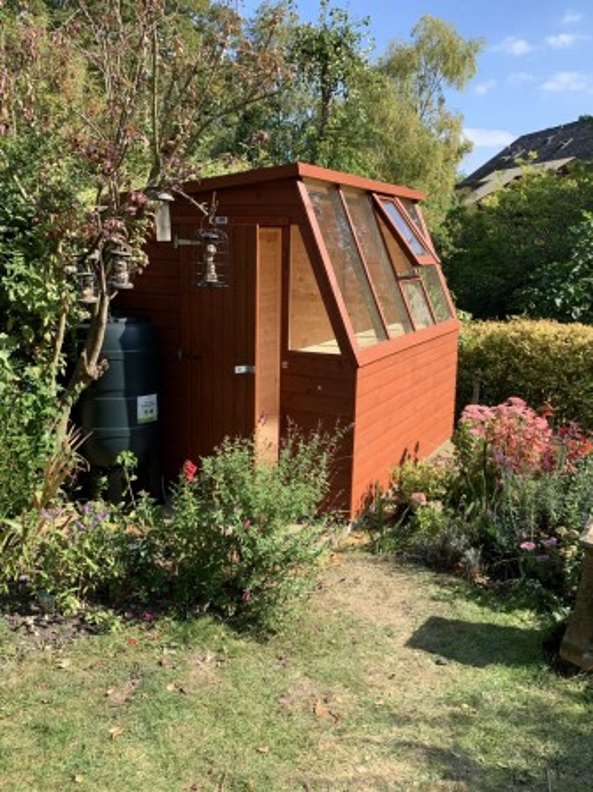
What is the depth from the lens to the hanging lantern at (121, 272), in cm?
454.7
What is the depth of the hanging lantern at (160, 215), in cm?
474.6
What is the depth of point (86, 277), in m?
4.59
